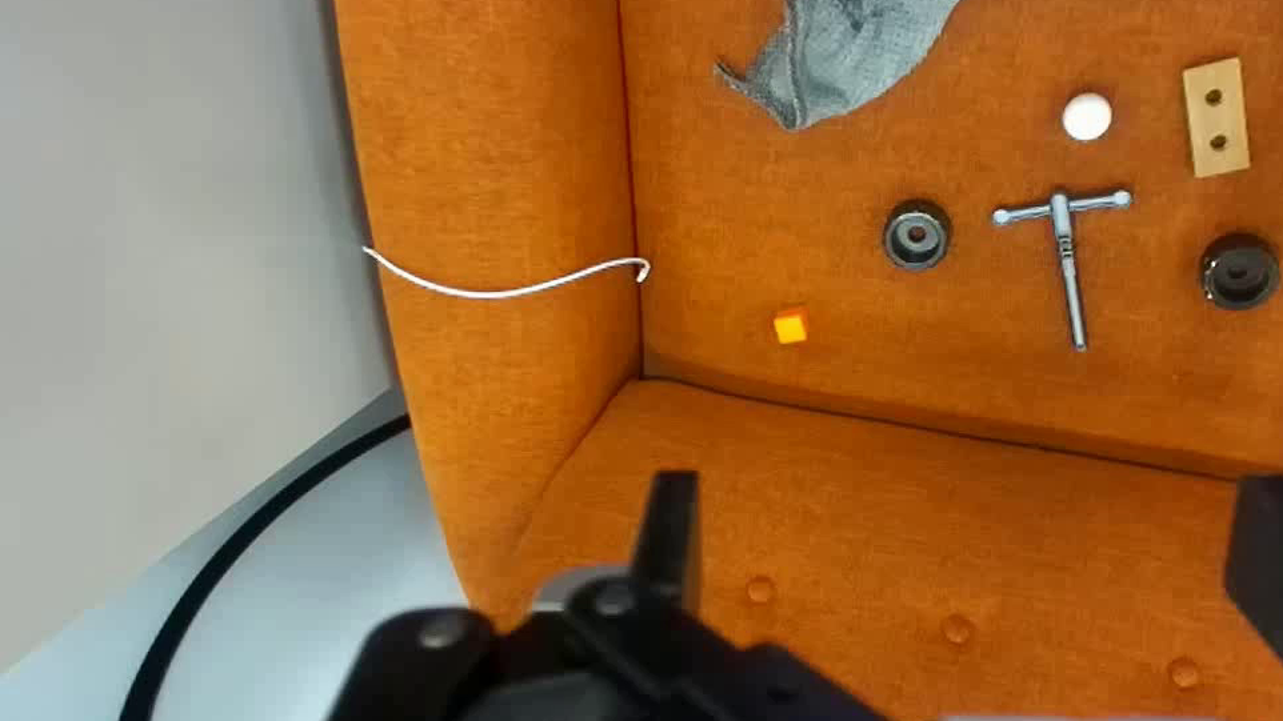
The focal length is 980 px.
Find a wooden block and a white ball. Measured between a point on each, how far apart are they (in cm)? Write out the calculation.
Wooden block: pixel (1211, 80), depth ~ 76.5 cm
White ball: pixel (1087, 116), depth ~ 78.6 cm
Offset in the image plane ~ 9.3 cm
Depth offset = 78.6 - 76.5 = 2.1 cm
Total distance = sqrt(offset in the image plane**2 + depth offset**2) = sqrt(9.3**2 + 2.1**2) = 9.5 cm
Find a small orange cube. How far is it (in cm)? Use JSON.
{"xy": [791, 320], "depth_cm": 96.6}
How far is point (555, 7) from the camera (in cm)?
80.1
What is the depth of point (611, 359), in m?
1.009
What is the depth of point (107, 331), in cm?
70.4
